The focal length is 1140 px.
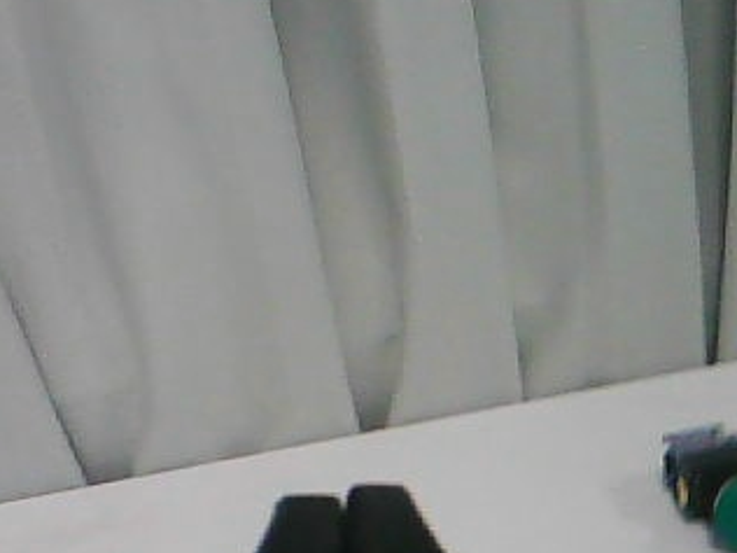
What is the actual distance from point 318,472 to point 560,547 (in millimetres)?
165

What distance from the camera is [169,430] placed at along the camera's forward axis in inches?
26.61

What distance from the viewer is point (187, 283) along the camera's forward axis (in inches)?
25.30

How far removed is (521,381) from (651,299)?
0.309 ft

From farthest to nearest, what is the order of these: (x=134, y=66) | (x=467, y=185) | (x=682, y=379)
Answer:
(x=682, y=379) > (x=467, y=185) > (x=134, y=66)

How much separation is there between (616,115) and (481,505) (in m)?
0.230

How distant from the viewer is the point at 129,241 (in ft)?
2.057

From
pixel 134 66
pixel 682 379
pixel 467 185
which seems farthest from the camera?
pixel 682 379

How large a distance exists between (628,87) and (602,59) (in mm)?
23

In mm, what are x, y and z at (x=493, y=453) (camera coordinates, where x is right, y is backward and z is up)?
(72, -652, -102)

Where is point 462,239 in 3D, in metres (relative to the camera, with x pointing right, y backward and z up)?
(0.055, -0.659, 0.021)

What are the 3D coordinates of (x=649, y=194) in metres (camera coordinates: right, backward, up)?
(0.164, -0.669, 0.047)

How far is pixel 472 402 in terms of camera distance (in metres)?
0.706

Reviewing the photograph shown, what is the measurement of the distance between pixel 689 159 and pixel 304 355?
25.2cm

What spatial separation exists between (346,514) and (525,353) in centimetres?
60.8

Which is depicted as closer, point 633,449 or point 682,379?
point 633,449

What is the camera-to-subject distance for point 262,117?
61.6 cm

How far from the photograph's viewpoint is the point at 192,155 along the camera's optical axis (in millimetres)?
617

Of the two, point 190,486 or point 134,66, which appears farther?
point 190,486

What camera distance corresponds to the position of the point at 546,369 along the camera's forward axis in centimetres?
71.4

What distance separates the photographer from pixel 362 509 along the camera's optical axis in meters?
0.114

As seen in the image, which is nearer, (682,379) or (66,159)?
(66,159)

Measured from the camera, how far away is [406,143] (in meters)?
0.628
